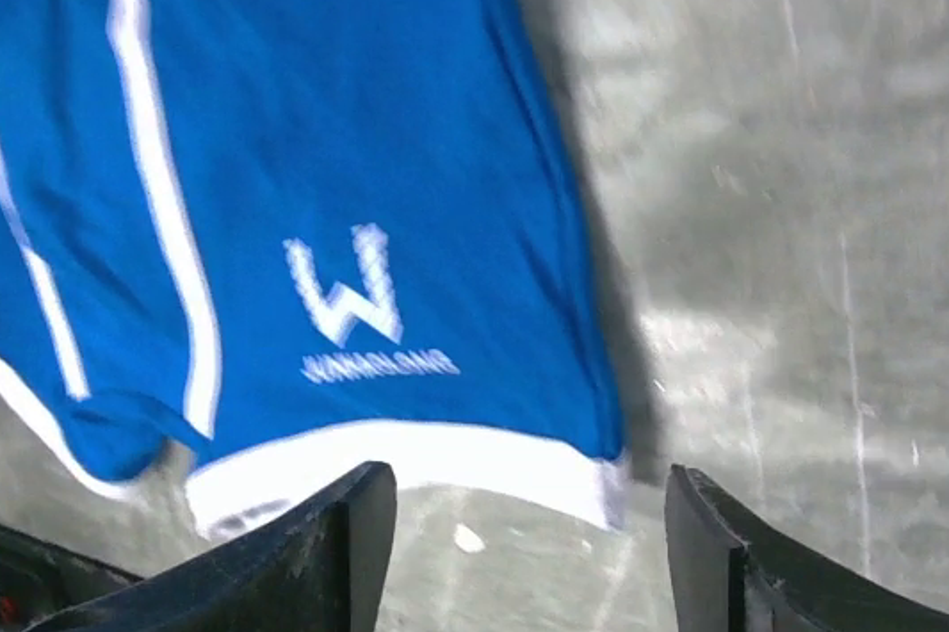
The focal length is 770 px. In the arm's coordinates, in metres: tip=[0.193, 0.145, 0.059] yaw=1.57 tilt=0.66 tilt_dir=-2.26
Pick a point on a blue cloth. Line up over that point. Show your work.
Blue cloth: pixel (214, 191)
Where the gripper would land: (634, 389)
Error right in the picture ≈ -0.123 m
Error up in the picture ≈ 0.036 m
Picture right, in the arm's axes = (cos(yaw), sin(yaw)) = (cos(1.57), sin(1.57)) = (0.001, 1.000)
Picture up, in the arm's axes = (-sin(yaw), cos(yaw)) = (-1.000, 0.001)
Move = error right × picture right + error up × picture up = -0.123 × (0.001, 1.000) + 0.036 × (-1.000, 0.001) = (-0.036, -0.123) m
Goal = tip + move = (0.193, 0.145) + (-0.036, -0.123) = (0.157, 0.022) m
Distance to move = √((-0.036)² + (-0.123)²) = 0.128 m
Lined up before moving (within 0.02 m)? 0.128 ≥ 0.02, so no
